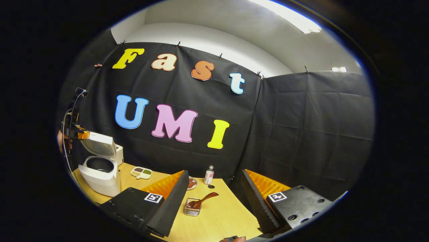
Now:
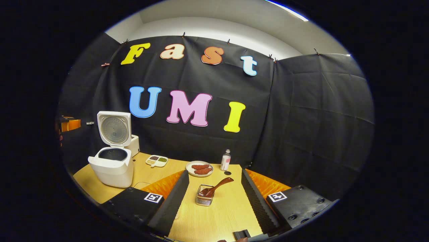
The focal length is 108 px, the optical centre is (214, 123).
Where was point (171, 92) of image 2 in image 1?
[158, 106]
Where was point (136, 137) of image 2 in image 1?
[121, 147]
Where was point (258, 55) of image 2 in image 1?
[247, 72]
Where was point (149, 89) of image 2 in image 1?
[136, 100]
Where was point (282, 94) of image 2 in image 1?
[266, 113]
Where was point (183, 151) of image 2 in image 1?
[167, 165]
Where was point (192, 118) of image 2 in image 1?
[177, 133]
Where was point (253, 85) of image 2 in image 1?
[238, 104]
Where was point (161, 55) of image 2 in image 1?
[153, 65]
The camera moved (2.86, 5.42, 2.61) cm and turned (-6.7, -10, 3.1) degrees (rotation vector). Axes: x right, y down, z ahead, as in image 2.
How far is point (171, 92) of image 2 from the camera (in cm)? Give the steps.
Same point in image 1: (158, 106)
Lens distortion: too large to triangulate
Estimated depth: about 81.8 cm
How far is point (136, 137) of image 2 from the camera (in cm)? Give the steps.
Same point in image 1: (121, 147)
Lens distortion: too large to triangulate
Estimated depth: about 72.0 cm
